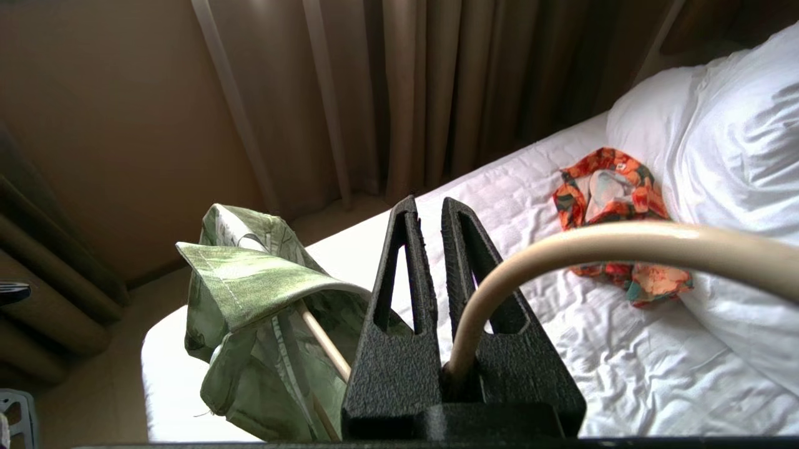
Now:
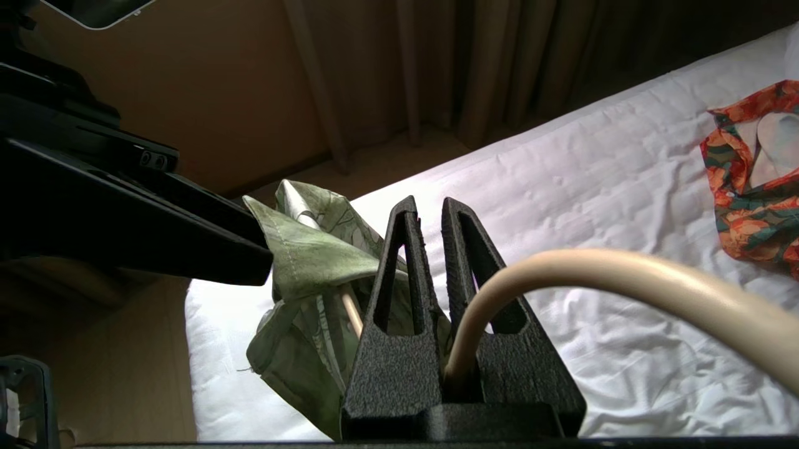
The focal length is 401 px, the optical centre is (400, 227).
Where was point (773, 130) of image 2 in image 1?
[595, 182]
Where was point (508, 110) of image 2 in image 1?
[428, 176]
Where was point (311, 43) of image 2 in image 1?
[252, 128]
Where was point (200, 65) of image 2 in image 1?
[151, 149]
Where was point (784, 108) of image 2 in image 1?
[606, 166]
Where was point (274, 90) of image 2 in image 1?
[218, 168]
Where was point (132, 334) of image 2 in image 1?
[71, 409]
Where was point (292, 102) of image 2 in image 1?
[235, 178]
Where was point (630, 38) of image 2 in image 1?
[519, 115]
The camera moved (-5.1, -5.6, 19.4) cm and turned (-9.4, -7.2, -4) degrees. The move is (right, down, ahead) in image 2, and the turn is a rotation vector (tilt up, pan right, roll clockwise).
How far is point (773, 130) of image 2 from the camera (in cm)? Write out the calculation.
In image 1: (595, 182)
Lens distortion: too large to triangulate
Estimated depth ≈ 72.8 cm
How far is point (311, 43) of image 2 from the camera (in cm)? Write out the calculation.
In image 1: (252, 128)
Lens distortion: small
Corrected for the turn = (252, 128) rotated by (9.4, 7.2, 4) degrees = (310, 51)
Disparity in y = 51 - 43 = 8 px, too small to triangulate
Estimated depth ≈ 143.3 cm
